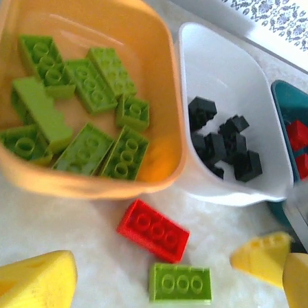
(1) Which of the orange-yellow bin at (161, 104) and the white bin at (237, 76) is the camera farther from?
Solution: The white bin
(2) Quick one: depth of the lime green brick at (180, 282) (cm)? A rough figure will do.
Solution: 25 cm
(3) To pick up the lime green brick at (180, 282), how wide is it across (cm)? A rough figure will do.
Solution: 3 cm
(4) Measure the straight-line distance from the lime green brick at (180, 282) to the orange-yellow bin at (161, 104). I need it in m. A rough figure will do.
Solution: 0.18 m
